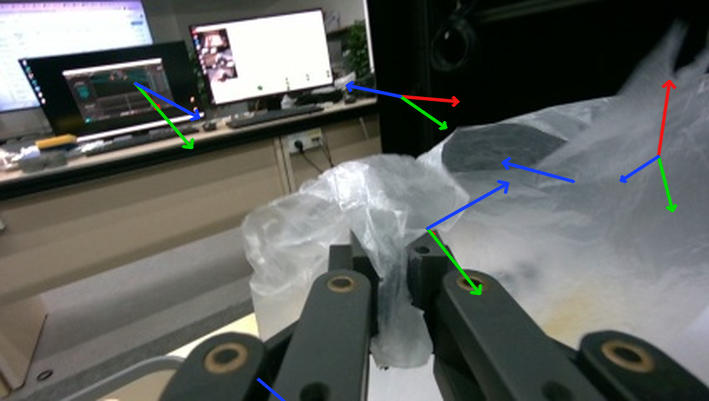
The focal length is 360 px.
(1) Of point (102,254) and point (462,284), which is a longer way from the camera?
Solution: My answer is point (102,254).
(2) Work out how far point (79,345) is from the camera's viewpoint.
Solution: Looks like 1.55 m.
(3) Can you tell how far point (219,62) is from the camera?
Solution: It's 1.68 m away.
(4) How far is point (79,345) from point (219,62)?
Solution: Best guess: 1.39 m.
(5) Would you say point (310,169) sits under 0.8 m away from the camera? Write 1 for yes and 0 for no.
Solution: 0
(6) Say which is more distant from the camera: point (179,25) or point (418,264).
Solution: That's point (179,25).
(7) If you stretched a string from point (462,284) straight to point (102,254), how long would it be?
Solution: The distance is about 1.60 m.
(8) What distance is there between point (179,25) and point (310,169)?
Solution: Around 3.51 m, point to point.
